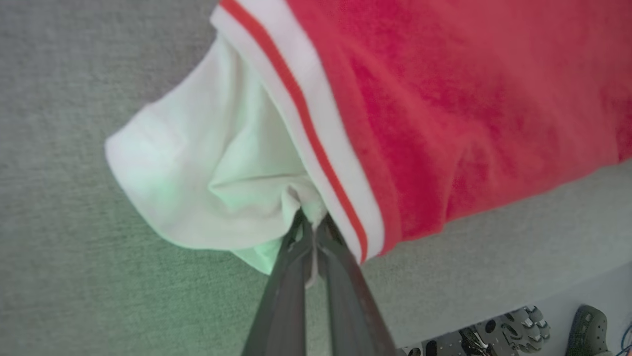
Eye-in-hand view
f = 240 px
(1) Point (441, 343) farther than point (173, 64) by?
Solution: 0.330 metres
(2) the depth at point (220, 305)?
Solution: 0.105 metres
(3) Taking depth into account, what's the distance between point (506, 300) and point (261, 184)?
Solution: 0.227 metres
(4) Less than 0.16 metres between the lens and point (261, 184)?
Solution: yes
(5) What depth does the camera see point (105, 305) at?
Solution: 0.095 metres
(6) Estimate the distance that separates point (220, 305) and point (105, 305).
Solution: 0.045 metres
(7) Between point (506, 300) and point (192, 315), which is at greater depth?
Solution: point (506, 300)
